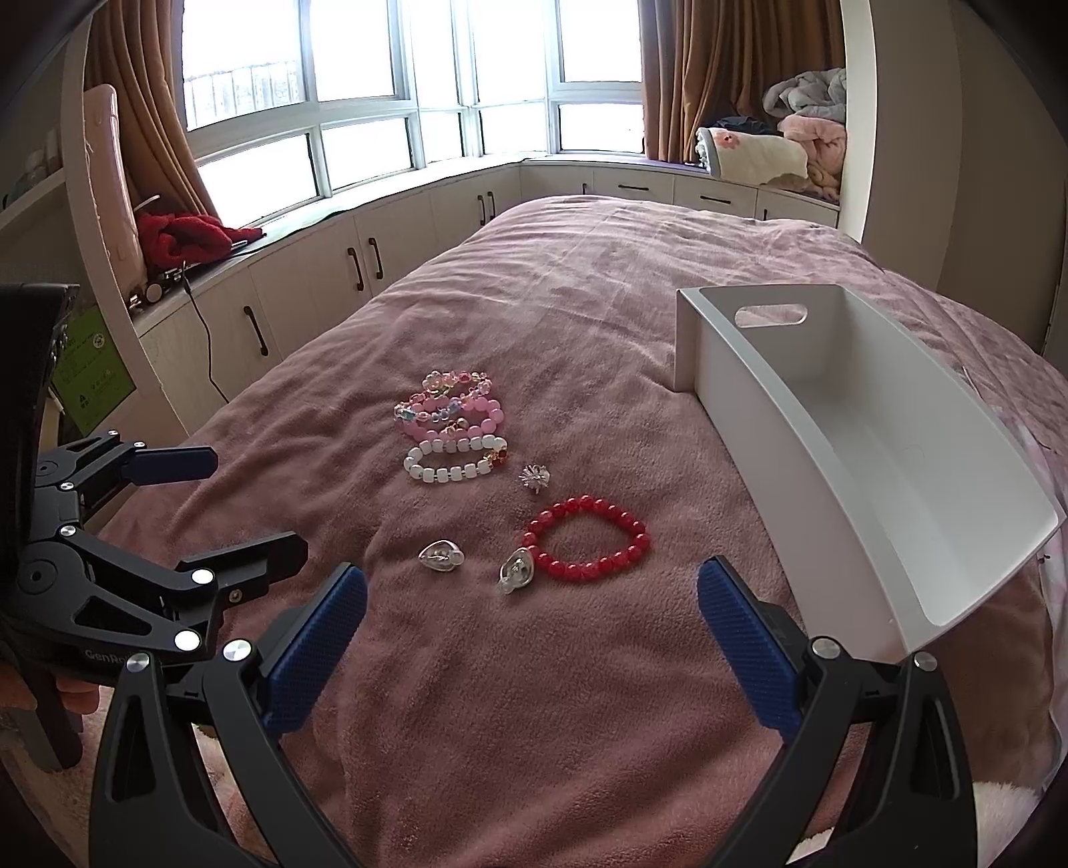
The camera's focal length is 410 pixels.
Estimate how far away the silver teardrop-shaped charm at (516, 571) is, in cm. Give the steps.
True size ≈ 2.7 cm
Opposite edges: (499, 589), (532, 556)
Apparent size = sqrt((532 - 499)^2 + (589 - 556)^2) = 47 px
Distance = focal length * true size / apparent size = 410 * 2.7 / 47 = 23.6 cm
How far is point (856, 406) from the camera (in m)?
0.287
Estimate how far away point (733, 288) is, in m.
0.288
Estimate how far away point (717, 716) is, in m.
0.157
